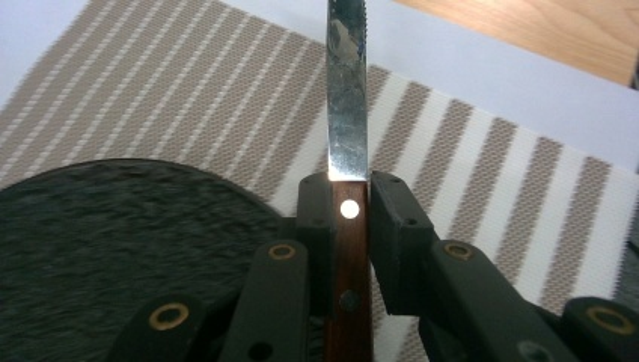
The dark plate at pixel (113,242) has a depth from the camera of 136 mm.
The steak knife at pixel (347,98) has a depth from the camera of 97 mm.
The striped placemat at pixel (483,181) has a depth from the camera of 153 mm.
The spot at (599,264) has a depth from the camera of 142 mm.
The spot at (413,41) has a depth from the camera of 175 mm.
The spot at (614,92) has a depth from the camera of 163 mm.
